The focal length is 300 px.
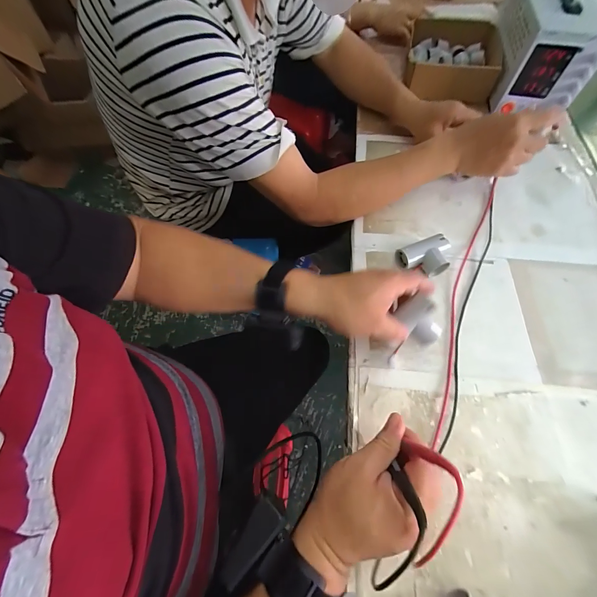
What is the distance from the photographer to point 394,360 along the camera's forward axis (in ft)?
1.262

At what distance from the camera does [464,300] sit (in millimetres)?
428

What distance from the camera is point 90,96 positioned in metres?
1.404

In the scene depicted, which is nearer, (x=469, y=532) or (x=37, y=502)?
(x=37, y=502)

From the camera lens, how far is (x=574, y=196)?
51.9 centimetres

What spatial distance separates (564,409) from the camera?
14.04 inches

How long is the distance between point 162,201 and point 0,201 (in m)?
0.499

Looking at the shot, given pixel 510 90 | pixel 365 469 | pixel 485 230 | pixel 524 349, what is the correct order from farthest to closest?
pixel 510 90
pixel 485 230
pixel 524 349
pixel 365 469

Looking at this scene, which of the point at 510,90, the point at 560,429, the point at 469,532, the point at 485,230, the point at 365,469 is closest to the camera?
the point at 365,469

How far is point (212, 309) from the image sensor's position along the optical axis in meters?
0.368

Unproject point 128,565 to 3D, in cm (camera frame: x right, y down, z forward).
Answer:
(-12.2, 19.1, 21.3)

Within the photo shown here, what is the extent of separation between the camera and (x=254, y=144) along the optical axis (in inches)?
16.18

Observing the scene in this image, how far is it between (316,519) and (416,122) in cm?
65.8

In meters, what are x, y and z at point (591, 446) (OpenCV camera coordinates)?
(0.332, 0.168, 0.336)

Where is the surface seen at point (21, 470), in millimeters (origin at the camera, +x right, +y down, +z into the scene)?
(-155, 97, 166)

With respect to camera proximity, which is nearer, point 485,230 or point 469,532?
point 469,532

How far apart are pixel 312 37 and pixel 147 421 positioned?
2.407 ft

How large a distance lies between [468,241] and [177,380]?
467 mm

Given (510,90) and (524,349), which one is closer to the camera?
(524,349)

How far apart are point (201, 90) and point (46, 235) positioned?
24.4 centimetres

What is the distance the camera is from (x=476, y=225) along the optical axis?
1.594 feet

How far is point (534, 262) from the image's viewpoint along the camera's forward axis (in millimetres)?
462

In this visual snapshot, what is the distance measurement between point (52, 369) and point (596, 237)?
2.342ft
